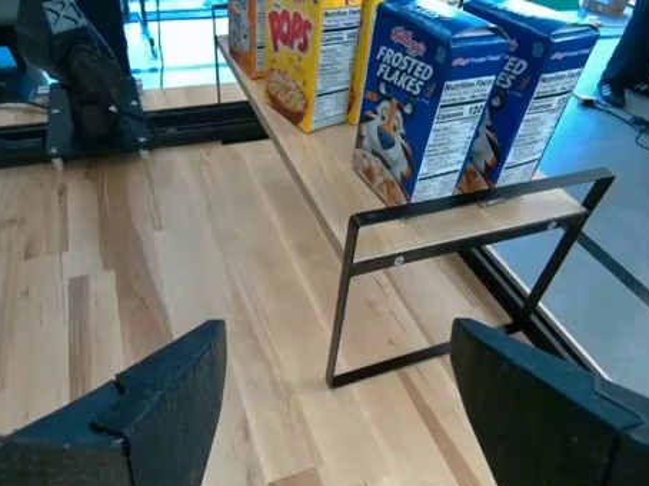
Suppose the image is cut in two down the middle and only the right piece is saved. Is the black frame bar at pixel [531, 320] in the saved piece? yes
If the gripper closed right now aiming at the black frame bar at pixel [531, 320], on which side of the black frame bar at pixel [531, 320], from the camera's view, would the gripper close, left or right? left
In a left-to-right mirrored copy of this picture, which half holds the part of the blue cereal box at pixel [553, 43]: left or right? left
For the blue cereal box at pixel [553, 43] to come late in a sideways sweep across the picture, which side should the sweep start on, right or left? left
